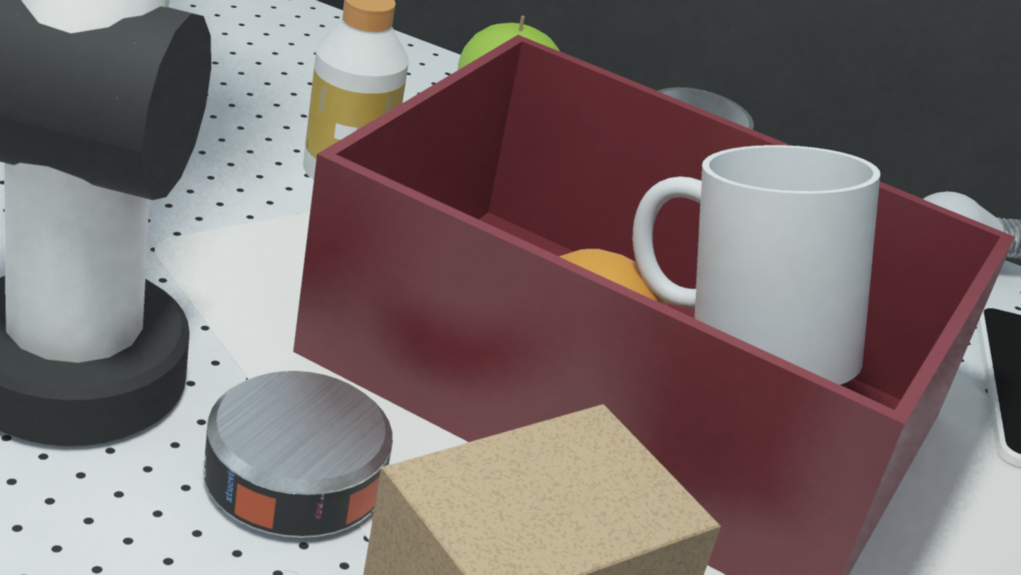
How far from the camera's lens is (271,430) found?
684 mm

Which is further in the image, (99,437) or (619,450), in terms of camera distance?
(99,437)

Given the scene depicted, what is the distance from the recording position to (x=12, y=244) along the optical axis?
0.676 meters

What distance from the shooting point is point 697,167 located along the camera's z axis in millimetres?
851

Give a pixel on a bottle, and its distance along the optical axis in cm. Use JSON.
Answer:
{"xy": [354, 75], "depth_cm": 89.0}

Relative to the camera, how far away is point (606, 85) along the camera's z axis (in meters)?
0.857

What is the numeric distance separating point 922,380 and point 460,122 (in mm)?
308

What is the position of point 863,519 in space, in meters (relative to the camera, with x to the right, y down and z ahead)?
(0.154, 0.101, 0.659)

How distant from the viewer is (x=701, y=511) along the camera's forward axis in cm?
60.3

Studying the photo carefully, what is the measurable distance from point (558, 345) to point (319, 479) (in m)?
0.126

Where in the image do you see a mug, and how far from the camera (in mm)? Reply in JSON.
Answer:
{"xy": [777, 252], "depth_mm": 683}

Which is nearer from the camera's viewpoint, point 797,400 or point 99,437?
point 797,400

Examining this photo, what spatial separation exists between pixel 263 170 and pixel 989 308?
458 mm

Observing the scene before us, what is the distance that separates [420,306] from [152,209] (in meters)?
0.227

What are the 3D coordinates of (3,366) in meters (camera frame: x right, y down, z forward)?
(-0.231, 0.036, 0.689)

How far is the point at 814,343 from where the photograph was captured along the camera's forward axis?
0.698 meters

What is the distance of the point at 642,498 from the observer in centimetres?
60.3

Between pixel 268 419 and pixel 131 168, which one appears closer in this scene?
pixel 131 168

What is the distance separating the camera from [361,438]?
0.691 metres
